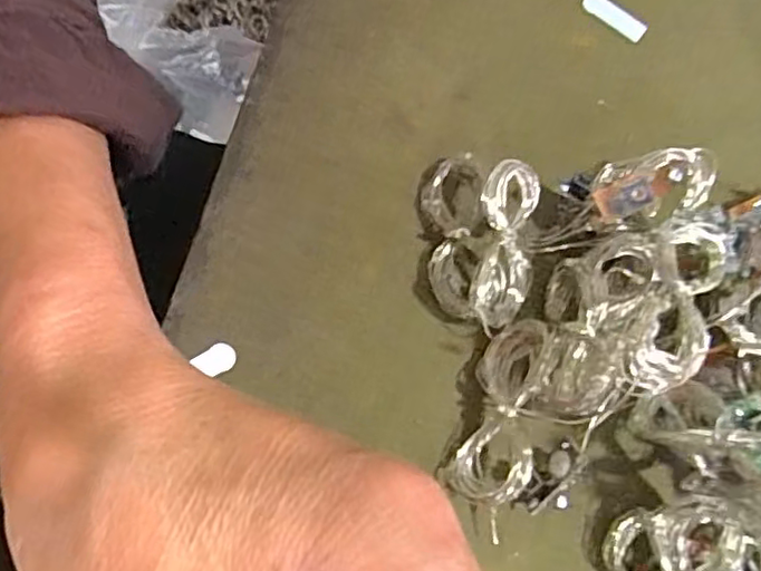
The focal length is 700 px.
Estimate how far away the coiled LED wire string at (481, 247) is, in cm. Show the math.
Endpoints: (492, 165), (491, 336)
Actual span ~ 4.9 cm
Apparent span = sqrt((492 - 491)**2 + (336 - 165)**2) = 171 px
Depth = focal length * actual span / apparent span = 700 * 4.9 / 171 = 20.1 cm
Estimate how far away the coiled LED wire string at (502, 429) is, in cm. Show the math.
Endpoints: (538, 321), (476, 509)
Actual span ~ 5.4 cm
Apparent span = sqrt((538 - 476)**2 + (509 - 321)**2) = 198 px
Depth = focal length * actual span / apparent span = 700 * 5.4 / 198 = 19.1 cm
